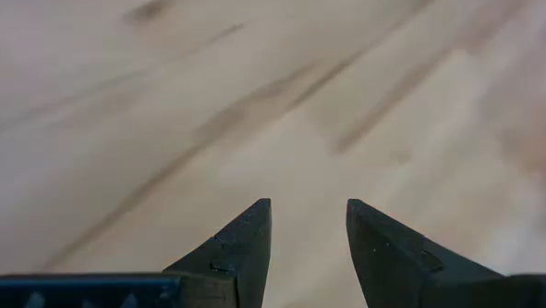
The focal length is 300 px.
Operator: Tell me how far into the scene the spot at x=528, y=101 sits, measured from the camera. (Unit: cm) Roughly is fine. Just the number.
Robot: 28
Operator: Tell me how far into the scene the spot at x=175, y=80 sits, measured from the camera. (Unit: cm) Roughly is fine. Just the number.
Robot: 16
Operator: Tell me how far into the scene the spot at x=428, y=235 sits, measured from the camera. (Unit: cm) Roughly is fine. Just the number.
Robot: 22
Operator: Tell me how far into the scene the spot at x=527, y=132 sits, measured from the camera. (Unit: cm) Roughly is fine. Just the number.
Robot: 28
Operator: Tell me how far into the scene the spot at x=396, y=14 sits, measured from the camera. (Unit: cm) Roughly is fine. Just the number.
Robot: 22
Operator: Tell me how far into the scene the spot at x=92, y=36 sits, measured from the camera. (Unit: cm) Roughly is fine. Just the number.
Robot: 14
